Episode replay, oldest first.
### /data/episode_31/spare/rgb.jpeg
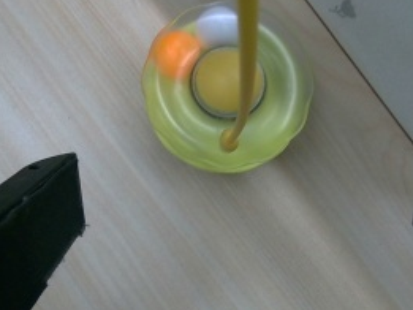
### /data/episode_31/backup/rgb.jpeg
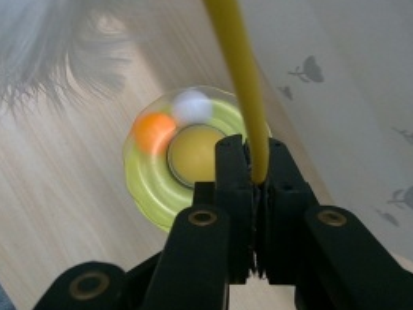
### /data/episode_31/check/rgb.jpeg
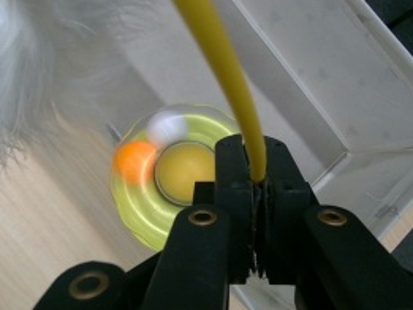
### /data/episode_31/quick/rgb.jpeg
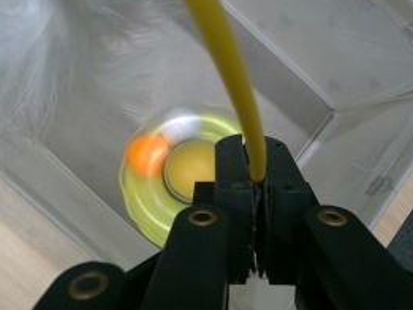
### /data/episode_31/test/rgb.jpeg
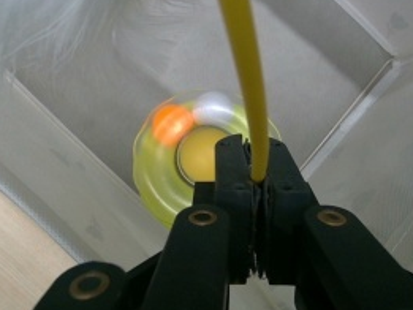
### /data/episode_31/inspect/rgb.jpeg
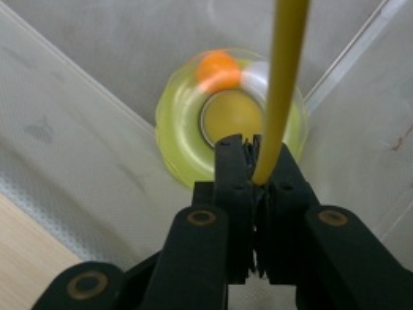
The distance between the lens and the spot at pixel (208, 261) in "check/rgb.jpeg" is 6.3 cm.
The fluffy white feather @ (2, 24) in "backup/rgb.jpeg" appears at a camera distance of 26.6 cm.
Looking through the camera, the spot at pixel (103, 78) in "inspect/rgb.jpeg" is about 26.6 cm away.
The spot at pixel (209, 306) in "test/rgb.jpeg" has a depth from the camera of 5.3 cm.
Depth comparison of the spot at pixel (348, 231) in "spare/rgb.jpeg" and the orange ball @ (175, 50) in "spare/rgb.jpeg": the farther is the spot at pixel (348, 231) in "spare/rgb.jpeg".
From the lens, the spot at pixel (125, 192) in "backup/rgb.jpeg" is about 28.0 cm away.
